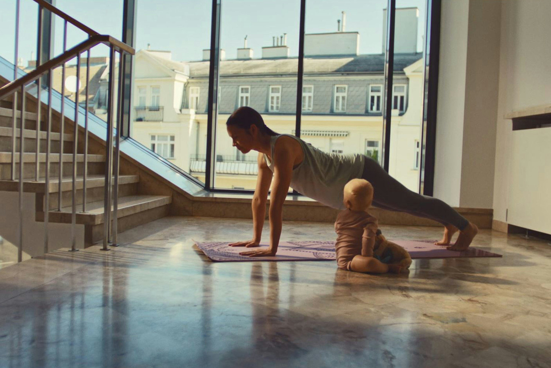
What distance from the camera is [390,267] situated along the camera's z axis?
2.30m

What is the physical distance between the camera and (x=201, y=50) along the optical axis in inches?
190

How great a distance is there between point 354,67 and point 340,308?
3.23 metres

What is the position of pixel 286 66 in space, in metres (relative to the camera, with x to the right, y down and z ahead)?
(0.10, -1.07, 4.71)

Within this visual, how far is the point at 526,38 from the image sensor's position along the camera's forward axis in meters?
3.73

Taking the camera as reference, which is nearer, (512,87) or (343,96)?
(512,87)

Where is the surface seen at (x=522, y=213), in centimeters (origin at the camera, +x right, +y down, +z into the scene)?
(167, 20, 352)

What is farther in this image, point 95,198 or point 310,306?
point 95,198

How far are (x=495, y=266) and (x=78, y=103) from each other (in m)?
2.19

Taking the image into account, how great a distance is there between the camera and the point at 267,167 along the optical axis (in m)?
2.82

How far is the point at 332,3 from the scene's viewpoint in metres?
4.71

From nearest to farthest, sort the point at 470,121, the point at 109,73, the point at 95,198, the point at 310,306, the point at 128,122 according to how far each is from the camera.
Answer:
the point at 310,306 → the point at 109,73 → the point at 95,198 → the point at 470,121 → the point at 128,122

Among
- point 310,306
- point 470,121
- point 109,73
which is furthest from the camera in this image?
point 470,121

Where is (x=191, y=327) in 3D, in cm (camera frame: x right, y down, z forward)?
(-24, 40, 147)

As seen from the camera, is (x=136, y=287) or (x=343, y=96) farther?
(x=343, y=96)

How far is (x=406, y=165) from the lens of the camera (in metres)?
4.68

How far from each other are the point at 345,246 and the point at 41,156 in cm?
205

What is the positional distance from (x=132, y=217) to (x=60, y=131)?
2.98 ft

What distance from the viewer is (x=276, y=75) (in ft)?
15.4

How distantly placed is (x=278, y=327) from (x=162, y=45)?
12.9 feet

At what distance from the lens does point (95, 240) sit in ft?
9.09

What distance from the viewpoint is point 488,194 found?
4133 mm

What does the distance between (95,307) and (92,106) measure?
352cm
